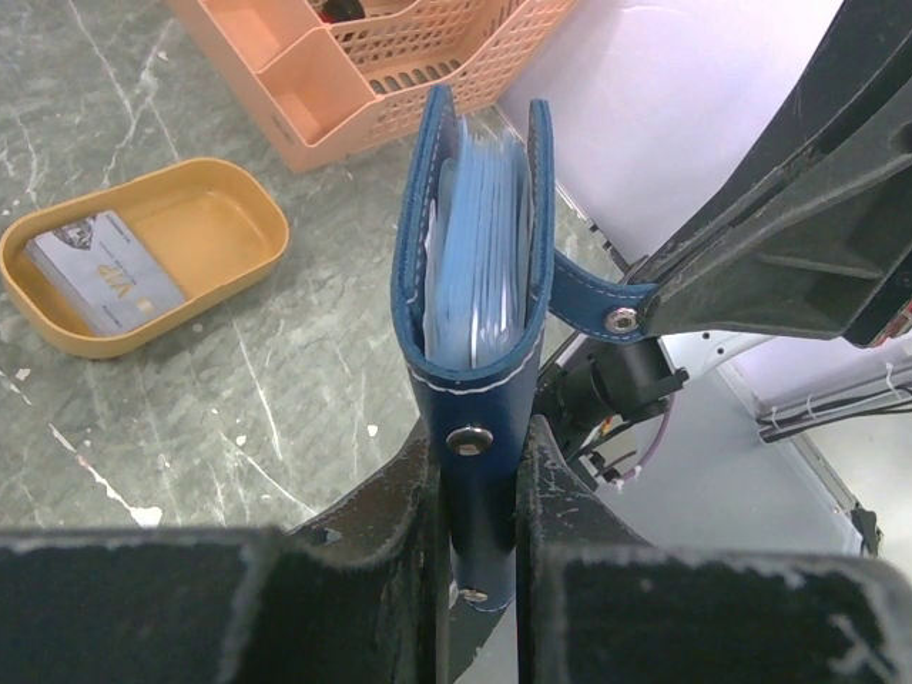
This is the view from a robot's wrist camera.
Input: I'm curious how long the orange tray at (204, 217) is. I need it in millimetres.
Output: 196mm
